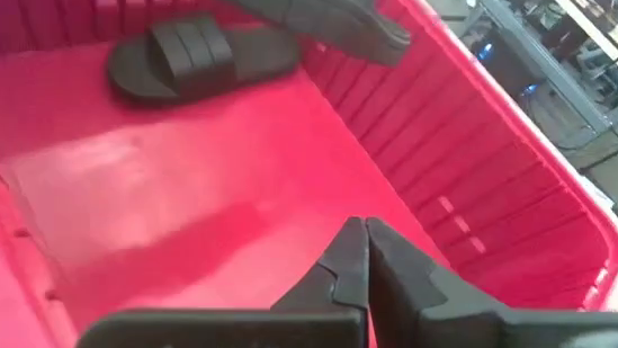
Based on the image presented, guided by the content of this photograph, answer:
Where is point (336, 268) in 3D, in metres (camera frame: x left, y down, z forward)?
(-0.005, 0.019, 0.073)

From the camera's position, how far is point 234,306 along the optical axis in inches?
14.63

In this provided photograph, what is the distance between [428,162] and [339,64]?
0.19 metres

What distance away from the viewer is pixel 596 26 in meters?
2.47

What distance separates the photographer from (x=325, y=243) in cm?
45.0

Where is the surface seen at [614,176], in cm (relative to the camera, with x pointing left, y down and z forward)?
(-259.5, 1.9, 298.2)

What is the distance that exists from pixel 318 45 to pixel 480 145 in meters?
0.28

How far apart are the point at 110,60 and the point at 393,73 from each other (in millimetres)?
340

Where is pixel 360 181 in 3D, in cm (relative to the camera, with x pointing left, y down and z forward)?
(-7.4, 1.1, 52.3)

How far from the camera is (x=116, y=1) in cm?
43.6

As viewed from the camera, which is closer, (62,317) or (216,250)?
(62,317)

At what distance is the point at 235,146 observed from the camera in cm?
47.2

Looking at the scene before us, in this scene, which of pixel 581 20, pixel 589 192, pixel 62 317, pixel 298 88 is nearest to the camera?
pixel 62 317

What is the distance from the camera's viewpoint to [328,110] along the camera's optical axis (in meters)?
0.57

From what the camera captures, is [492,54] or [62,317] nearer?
[62,317]

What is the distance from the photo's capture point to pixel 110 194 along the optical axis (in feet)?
1.24

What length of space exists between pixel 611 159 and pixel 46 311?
384.3cm

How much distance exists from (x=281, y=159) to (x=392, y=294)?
42.3 cm

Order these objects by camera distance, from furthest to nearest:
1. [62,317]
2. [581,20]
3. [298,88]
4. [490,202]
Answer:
1. [581,20]
2. [298,88]
3. [490,202]
4. [62,317]

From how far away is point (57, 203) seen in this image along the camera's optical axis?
13.85 inches

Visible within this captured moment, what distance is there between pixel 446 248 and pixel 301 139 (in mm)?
256

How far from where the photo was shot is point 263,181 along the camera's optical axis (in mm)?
462

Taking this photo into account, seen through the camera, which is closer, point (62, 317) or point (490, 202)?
point (62, 317)
